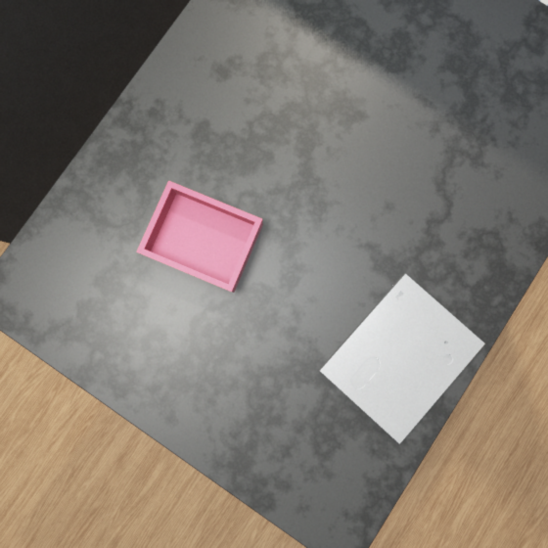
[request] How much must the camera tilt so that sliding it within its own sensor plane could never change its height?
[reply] approx. 5°
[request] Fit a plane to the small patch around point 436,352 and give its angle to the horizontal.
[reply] approx. 0°
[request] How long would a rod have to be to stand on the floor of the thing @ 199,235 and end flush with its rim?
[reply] approx. 2.5 centimetres
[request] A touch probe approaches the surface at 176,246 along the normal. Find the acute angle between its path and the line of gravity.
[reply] approx. 0°
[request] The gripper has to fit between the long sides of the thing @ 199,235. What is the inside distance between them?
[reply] approx. 8.3 centimetres
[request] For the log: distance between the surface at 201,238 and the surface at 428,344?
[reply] approx. 31.9 centimetres
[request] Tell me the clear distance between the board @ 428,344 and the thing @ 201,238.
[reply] approx. 14.6 centimetres
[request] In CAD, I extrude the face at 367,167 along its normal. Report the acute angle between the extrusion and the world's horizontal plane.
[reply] approx. 90°
